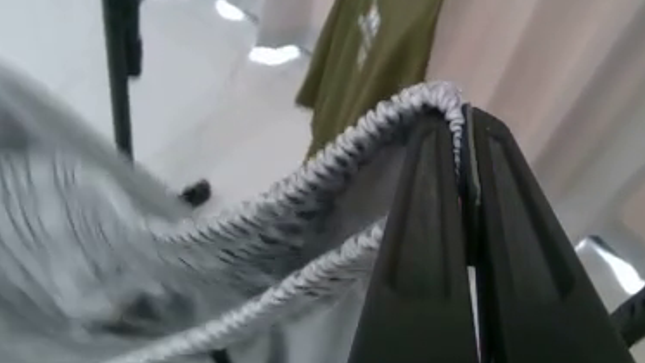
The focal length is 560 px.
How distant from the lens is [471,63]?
4.319 ft

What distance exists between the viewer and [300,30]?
1.578m

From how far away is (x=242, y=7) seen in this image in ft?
5.448

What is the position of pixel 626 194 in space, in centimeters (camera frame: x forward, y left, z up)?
(116.4, -67.7, -3.2)

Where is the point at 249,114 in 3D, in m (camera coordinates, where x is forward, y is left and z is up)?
(1.455, 0.179, 0.172)

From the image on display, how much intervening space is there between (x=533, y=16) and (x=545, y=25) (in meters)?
0.032

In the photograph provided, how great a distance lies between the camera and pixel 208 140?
1376 millimetres

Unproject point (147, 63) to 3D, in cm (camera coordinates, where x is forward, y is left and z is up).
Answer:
(149.5, 44.1, 30.7)

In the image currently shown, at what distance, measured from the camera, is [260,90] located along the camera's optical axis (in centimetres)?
151.7

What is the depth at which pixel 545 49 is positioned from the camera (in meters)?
1.155

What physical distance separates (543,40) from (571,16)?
0.084 meters

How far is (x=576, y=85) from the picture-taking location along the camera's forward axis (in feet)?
3.632

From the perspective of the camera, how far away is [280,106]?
1.499 metres

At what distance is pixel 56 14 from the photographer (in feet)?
5.060
